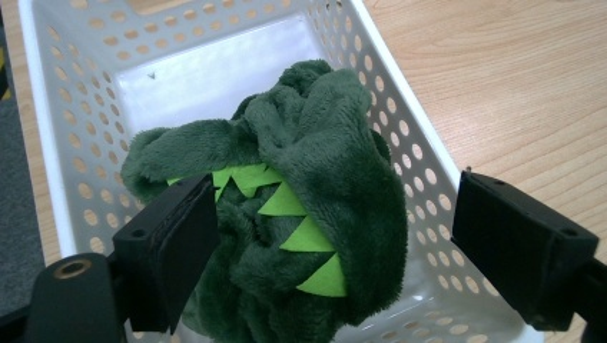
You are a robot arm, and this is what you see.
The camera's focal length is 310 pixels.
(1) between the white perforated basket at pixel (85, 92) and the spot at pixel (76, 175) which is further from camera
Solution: The white perforated basket at pixel (85, 92)
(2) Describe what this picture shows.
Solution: A fuzzy dark green item with bright green felt spikes lies in a white perforated basket on a wood-grain surface, with black gripper fingers on either side of the view.
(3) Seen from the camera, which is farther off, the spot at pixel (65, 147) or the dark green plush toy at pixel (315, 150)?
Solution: The spot at pixel (65, 147)
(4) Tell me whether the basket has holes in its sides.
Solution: Yes, the sides of the basket are full of holes.
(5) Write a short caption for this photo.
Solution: A gripper reaches toward a spiky green plush item in a white basket.
